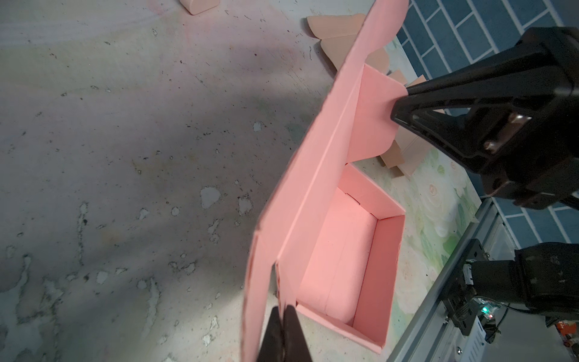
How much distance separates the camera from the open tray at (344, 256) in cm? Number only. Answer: 24.7
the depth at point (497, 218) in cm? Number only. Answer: 54.7
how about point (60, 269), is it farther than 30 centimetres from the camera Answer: no
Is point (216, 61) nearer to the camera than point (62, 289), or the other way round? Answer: point (62, 289)
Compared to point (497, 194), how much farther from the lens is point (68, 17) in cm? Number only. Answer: 4.0
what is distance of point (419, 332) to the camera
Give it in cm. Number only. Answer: 28.9
